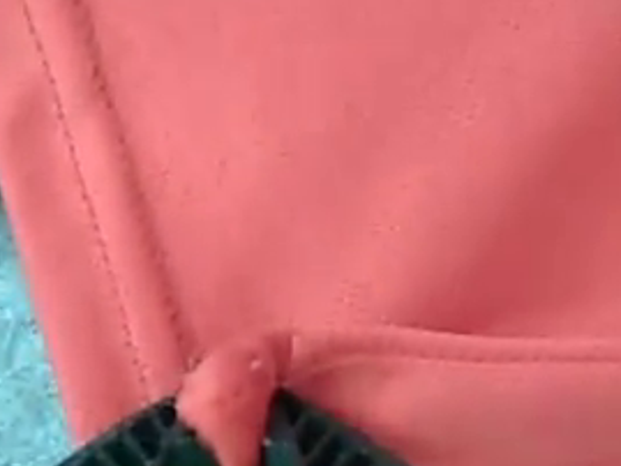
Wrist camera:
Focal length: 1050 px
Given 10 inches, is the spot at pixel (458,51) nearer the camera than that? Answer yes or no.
Yes.
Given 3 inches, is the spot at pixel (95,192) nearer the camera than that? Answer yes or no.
No.
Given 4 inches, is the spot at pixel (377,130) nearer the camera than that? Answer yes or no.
No.
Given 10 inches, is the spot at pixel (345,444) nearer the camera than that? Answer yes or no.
Yes.
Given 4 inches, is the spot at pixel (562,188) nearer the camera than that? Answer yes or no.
No.
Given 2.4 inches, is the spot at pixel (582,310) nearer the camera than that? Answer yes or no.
No.
